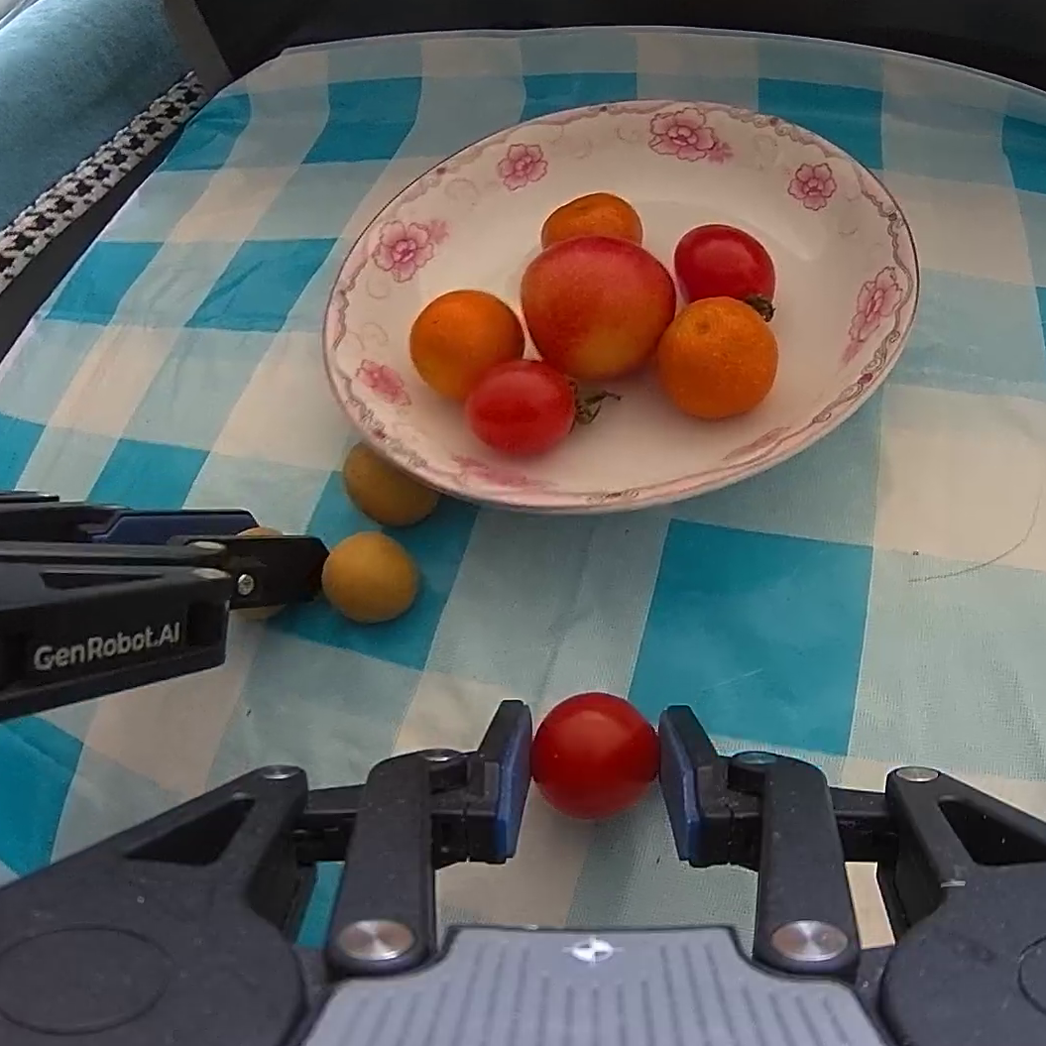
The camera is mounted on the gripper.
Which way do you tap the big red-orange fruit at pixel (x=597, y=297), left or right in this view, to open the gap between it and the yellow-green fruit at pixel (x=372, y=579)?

right

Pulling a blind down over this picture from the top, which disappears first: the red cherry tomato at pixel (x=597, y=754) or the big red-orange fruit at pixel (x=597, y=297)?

the big red-orange fruit

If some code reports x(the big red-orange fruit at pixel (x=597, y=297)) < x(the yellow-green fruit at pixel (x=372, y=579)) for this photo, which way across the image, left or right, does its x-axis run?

left

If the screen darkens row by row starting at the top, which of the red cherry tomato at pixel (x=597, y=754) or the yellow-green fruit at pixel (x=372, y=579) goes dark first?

the yellow-green fruit

